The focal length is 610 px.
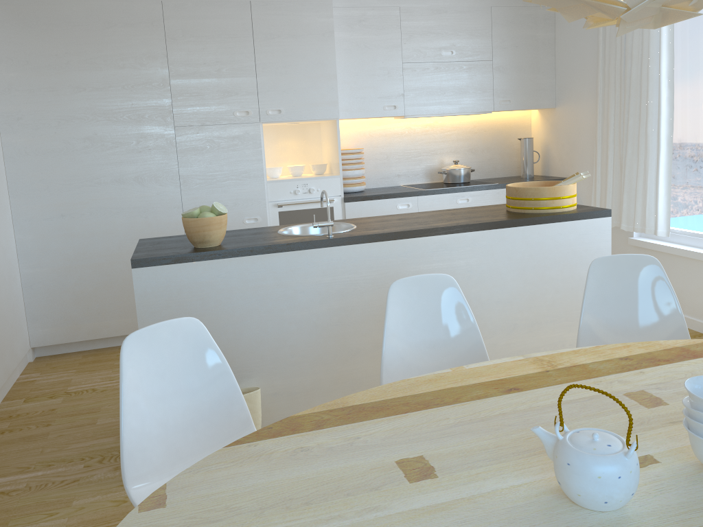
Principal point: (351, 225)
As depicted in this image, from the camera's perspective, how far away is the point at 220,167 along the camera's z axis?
4.39 m

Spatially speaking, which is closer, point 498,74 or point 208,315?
point 208,315

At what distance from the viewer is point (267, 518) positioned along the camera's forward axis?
1.12 metres

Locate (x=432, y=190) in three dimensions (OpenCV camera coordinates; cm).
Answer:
(65, -28, 485)

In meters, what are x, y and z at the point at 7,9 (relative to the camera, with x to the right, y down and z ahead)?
(-2.21, -1.38, 3.90)

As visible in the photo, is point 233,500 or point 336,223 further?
point 336,223

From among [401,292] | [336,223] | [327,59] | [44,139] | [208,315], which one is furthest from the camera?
[327,59]

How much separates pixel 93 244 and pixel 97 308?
456mm

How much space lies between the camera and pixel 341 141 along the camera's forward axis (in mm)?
5208

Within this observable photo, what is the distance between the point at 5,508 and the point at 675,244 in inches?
163

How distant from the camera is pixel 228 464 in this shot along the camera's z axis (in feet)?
4.31

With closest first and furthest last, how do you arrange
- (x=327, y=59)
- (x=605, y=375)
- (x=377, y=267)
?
1. (x=605, y=375)
2. (x=377, y=267)
3. (x=327, y=59)

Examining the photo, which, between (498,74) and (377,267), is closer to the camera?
(377,267)

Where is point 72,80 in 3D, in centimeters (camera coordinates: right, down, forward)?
(-186, -97, 406)

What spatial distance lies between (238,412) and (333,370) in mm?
1033

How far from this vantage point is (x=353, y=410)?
1533mm

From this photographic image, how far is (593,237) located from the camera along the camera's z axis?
10.5 feet

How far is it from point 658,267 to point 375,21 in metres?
3.17

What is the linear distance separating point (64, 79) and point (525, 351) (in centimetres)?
337

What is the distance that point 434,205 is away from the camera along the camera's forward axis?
487cm

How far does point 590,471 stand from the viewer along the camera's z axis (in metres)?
1.05

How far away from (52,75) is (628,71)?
3.94 m

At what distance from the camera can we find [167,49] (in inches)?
165
